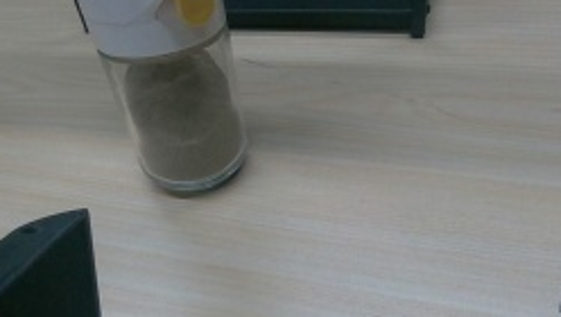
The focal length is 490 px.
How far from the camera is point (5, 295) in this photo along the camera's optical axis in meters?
0.062

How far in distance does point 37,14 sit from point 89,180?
0.295 meters

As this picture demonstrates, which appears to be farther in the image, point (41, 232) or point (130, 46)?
point (130, 46)

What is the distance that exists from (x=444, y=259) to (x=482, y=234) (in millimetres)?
23

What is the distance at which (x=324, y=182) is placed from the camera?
0.246 meters

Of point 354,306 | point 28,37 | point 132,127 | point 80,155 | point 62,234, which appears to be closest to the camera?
point 62,234

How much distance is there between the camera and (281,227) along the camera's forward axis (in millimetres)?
224

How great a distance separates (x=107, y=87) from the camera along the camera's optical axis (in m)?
0.349

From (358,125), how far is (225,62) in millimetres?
95

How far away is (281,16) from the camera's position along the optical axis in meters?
0.397

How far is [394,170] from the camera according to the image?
0.249 meters

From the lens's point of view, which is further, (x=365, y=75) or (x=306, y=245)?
(x=365, y=75)

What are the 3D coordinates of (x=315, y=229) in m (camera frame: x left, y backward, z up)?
(-0.016, -0.221, -0.032)

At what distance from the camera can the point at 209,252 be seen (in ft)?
0.708

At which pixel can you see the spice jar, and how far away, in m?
[161, 57], 0.202 m

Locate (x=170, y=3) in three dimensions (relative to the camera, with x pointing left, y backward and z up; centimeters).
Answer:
(4.1, -18.7, 5.7)

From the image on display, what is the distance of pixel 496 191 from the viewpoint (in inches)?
9.04

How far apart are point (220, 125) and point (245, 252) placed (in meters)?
0.061
